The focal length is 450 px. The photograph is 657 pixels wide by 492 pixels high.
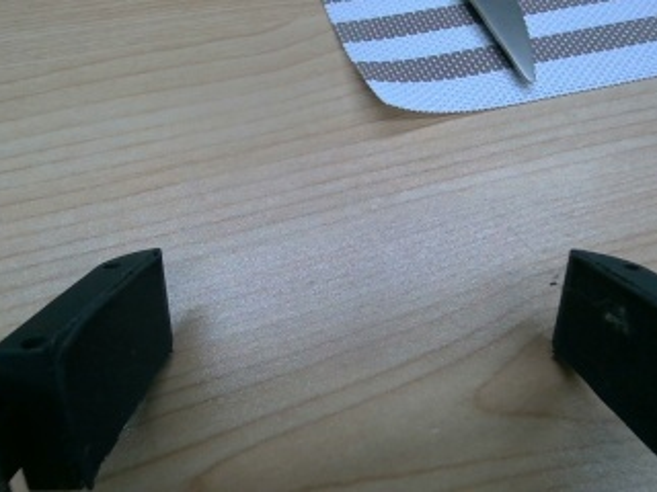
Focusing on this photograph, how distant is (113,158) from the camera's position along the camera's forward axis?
12.4 centimetres

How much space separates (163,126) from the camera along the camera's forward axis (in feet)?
0.426

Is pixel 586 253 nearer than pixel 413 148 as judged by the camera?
Yes

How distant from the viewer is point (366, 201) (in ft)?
0.393

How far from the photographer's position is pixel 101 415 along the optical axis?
0.218 ft

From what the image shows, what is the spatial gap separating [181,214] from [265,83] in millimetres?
51

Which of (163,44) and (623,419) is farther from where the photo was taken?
(163,44)

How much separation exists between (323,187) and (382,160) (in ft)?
0.062

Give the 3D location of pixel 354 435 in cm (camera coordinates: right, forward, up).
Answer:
(0.5, 9.4, -4.0)

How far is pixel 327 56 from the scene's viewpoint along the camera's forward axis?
144 millimetres

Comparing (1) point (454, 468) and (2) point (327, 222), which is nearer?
(1) point (454, 468)

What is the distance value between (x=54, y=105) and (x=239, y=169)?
0.063 metres

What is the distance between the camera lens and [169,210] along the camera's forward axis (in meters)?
0.117

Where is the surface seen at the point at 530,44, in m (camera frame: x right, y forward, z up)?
(0.064, 0.143, 0.064)

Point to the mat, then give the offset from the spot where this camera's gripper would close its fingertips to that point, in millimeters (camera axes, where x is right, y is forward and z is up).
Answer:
(602,62), offset (81, 31, 67)

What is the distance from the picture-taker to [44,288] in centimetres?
10.7

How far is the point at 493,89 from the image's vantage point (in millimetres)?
138

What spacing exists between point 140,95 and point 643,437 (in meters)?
0.147
